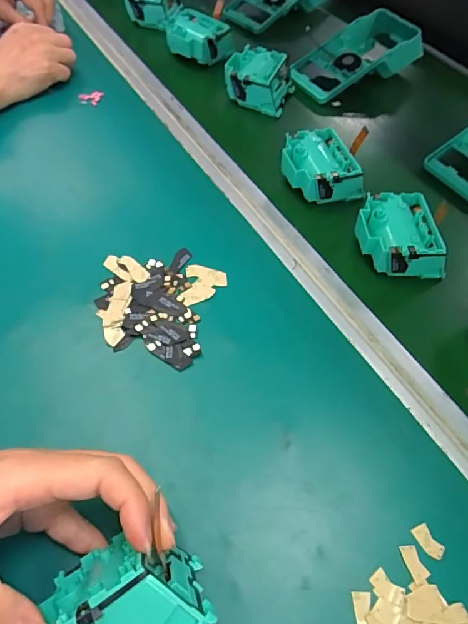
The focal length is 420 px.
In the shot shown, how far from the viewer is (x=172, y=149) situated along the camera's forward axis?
0.485 m

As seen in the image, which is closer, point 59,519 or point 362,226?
point 59,519

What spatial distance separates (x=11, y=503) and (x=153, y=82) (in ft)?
1.751

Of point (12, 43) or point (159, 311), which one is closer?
point (159, 311)

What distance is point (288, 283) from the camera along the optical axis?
38.2 centimetres

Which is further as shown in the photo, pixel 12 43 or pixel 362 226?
pixel 12 43

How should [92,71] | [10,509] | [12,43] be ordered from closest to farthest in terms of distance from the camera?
1. [10,509]
2. [12,43]
3. [92,71]

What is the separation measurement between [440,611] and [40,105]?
2.018 feet

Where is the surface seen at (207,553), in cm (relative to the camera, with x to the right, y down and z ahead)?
(-1.6, 14.8, 26.1)

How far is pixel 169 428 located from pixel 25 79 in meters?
0.445

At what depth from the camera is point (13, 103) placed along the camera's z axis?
499 mm

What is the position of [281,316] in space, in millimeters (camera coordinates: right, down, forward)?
(41, 3, 362)

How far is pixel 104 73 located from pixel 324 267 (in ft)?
1.297

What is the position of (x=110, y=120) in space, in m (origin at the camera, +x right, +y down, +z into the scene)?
(-0.148, -0.230, 0.510)

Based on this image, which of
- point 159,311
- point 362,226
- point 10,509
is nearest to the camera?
point 10,509

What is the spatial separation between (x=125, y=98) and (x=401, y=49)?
1.216 feet

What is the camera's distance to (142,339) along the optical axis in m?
0.338

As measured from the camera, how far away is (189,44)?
22.09 inches

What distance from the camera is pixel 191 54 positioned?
0.569 meters

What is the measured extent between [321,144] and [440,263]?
175mm

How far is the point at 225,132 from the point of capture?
1.918 ft

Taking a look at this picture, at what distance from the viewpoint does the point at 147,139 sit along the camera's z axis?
19.48 inches

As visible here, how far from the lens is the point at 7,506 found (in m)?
0.191
